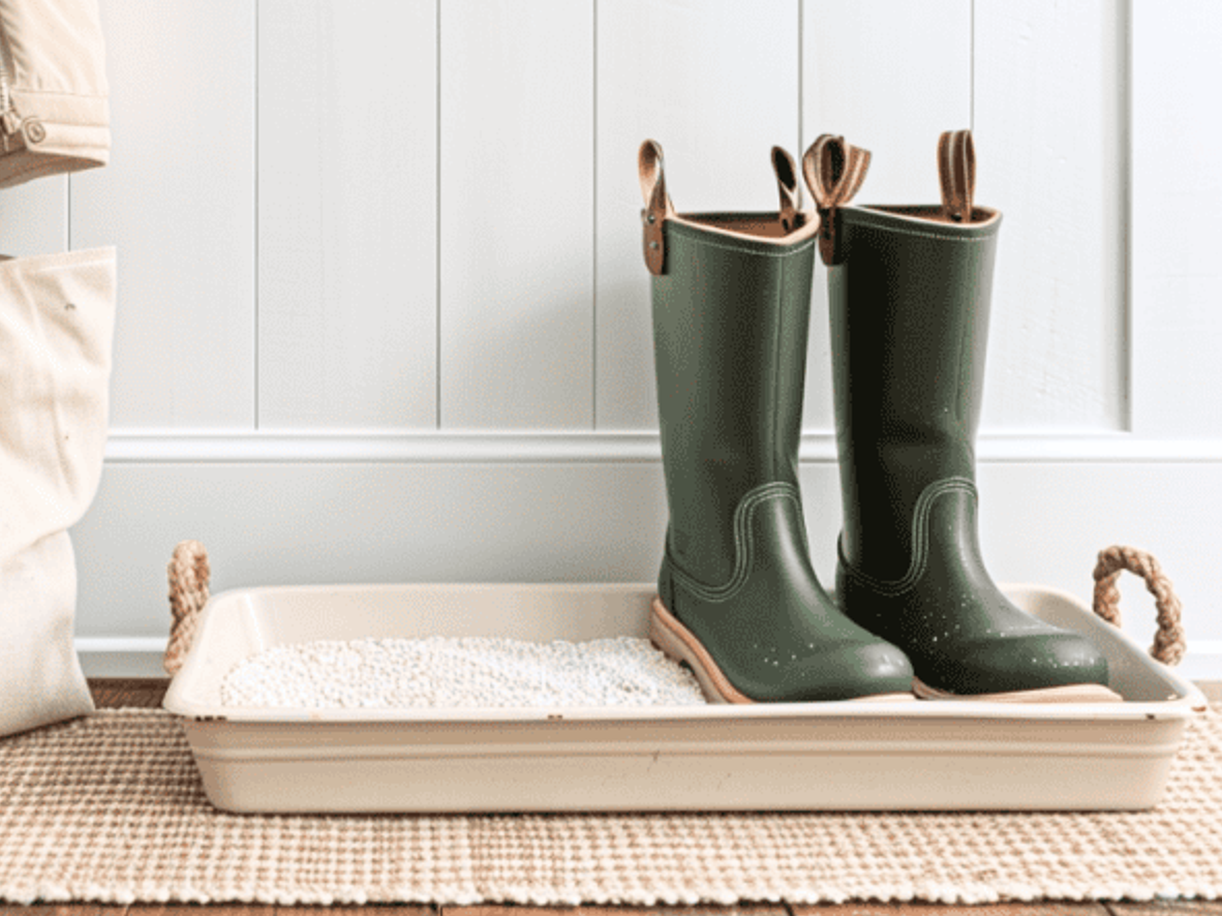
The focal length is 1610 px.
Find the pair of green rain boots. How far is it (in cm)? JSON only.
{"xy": [879, 437], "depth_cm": 103.0}
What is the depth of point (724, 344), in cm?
100.8
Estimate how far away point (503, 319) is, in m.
1.233
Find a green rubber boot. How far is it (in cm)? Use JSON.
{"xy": [925, 441], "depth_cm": 101.7}
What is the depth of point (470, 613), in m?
1.163
